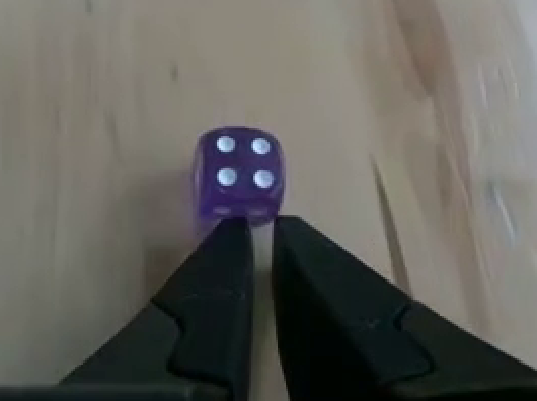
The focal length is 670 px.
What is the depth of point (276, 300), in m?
0.102
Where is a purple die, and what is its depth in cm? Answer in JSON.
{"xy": [238, 152], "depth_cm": 10.7}
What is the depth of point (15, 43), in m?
0.121
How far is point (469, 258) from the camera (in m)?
0.118
